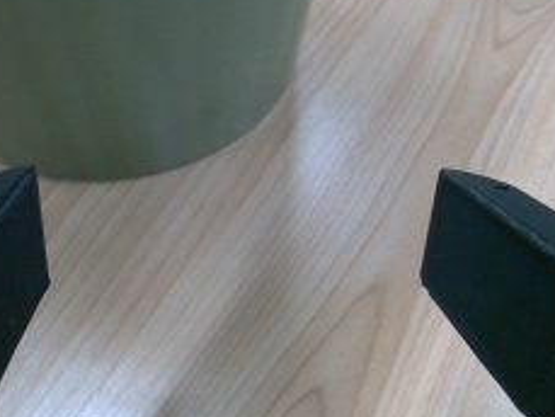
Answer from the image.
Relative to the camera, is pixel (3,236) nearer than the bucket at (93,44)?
Yes.
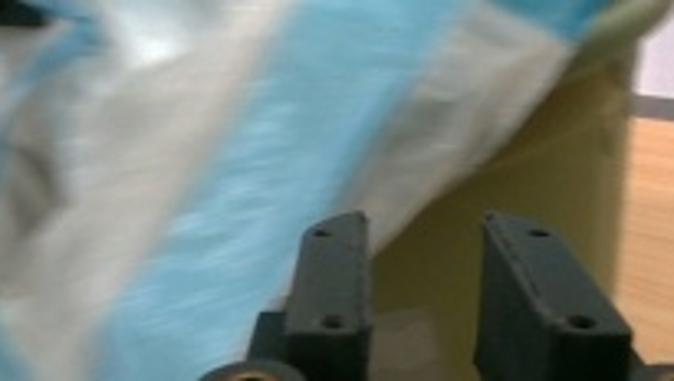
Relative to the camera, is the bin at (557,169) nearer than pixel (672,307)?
Yes.
